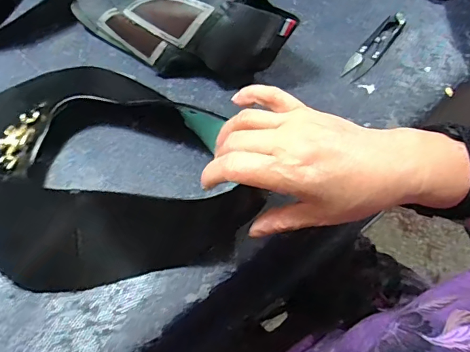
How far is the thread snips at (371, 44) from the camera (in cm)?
44.3
